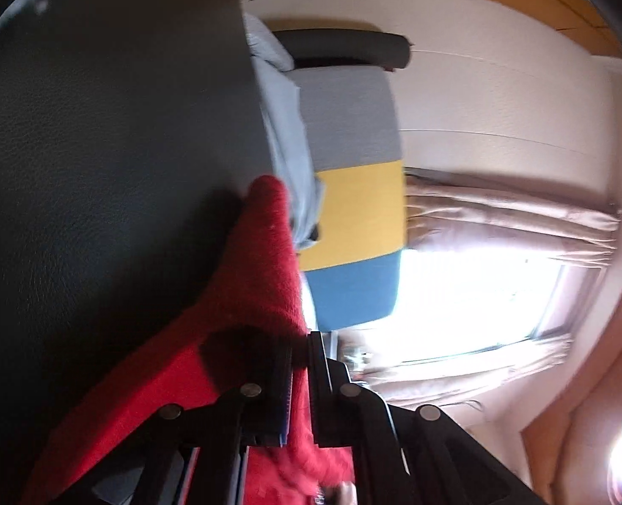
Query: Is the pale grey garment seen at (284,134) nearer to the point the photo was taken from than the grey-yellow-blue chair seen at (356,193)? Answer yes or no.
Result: yes
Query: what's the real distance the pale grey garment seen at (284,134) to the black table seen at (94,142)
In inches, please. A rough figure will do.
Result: approx. 22 in
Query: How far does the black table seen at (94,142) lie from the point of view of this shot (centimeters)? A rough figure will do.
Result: approx. 7 cm
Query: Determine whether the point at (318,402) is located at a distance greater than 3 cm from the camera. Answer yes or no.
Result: yes
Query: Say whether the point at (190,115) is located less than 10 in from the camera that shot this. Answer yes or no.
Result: yes
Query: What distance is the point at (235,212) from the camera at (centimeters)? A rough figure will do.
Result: approx. 22 cm
